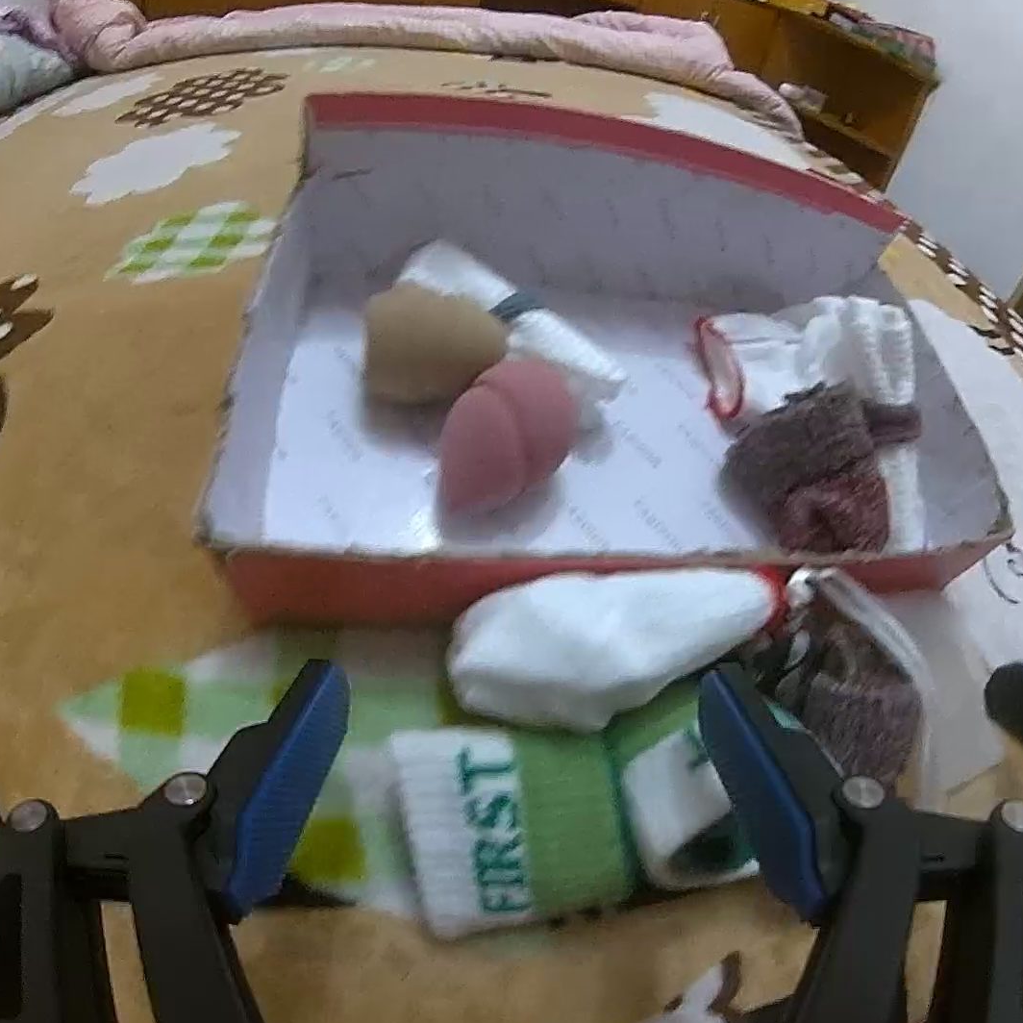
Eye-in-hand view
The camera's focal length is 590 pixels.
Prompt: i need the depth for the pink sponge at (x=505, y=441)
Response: 169 millimetres

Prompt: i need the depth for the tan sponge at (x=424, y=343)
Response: 180 millimetres

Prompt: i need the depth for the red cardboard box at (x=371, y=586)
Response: 140 millimetres

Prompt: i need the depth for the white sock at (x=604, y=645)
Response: 116 millimetres

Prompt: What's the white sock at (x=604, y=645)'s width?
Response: 31 millimetres

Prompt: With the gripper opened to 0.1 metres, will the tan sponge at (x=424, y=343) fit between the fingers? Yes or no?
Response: yes

